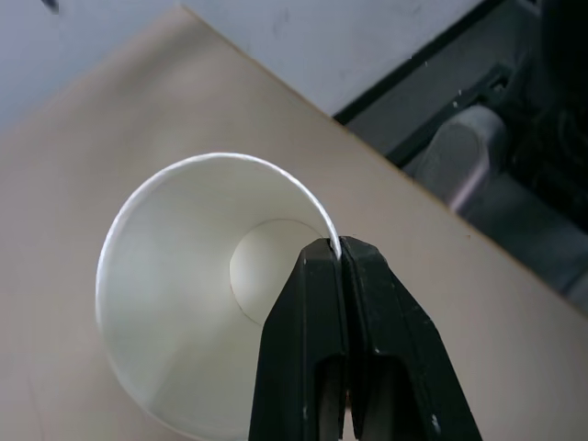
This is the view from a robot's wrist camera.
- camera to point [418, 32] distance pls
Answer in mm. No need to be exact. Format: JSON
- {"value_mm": 968}
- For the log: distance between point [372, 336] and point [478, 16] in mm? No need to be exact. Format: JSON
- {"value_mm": 1235}
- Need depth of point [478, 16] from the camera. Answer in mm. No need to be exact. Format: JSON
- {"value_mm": 1012}
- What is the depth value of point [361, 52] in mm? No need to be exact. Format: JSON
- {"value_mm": 918}
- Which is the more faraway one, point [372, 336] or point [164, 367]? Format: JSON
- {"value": "point [164, 367]"}
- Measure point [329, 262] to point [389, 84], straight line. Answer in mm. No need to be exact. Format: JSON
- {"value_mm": 1042}
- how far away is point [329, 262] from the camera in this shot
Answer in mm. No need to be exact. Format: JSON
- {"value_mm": 78}
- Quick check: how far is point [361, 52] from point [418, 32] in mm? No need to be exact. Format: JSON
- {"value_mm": 189}
